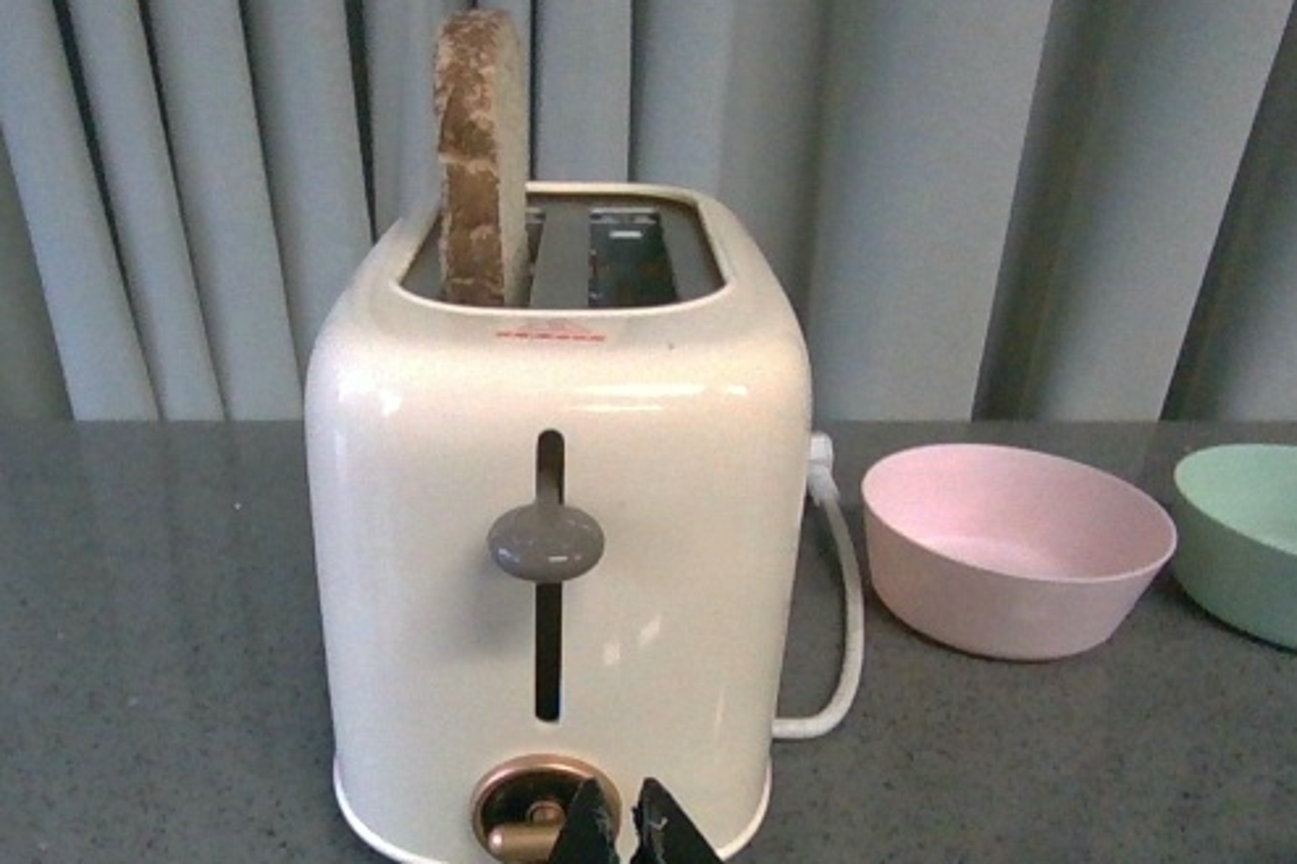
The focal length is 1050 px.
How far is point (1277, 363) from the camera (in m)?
0.60
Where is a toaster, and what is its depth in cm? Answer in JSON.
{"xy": [560, 481], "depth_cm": 23.0}
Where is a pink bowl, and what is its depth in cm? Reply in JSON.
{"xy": [1038, 586], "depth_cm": 37.2}
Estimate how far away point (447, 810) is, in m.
0.28
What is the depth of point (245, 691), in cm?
39.1
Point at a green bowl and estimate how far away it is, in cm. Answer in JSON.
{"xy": [1258, 508], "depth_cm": 46.9}
